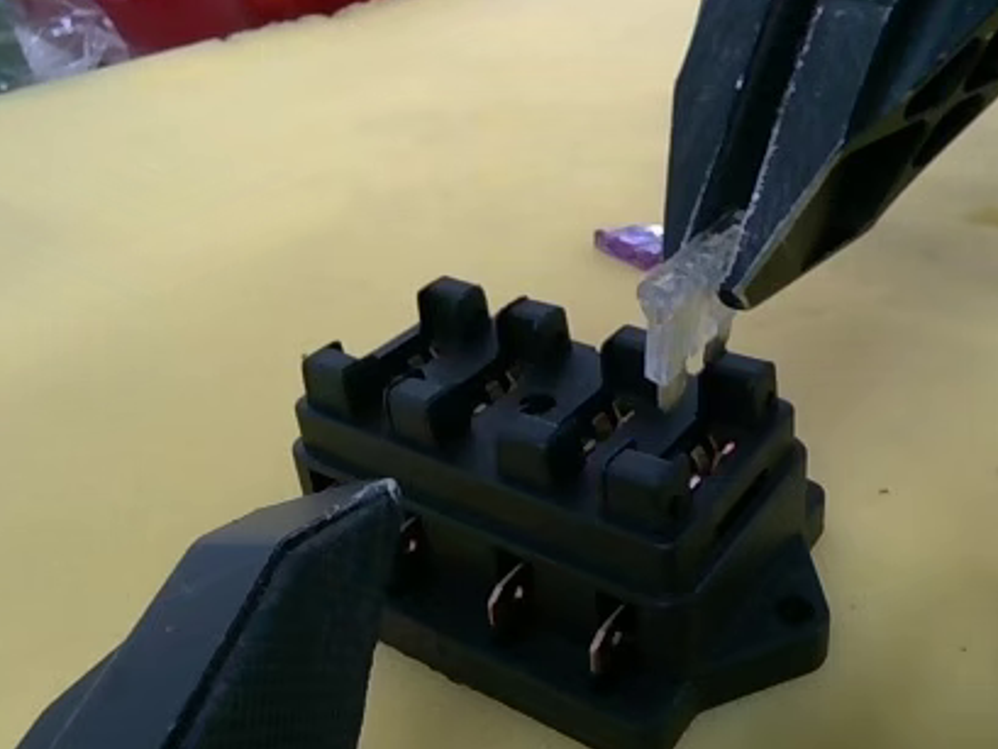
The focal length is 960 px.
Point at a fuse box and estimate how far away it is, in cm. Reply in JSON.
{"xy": [564, 535], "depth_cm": 11.6}
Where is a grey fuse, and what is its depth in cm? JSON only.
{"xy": [679, 306], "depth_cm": 10.5}
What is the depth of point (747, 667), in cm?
12.1
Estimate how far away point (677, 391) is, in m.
0.121
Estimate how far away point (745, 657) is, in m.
0.120
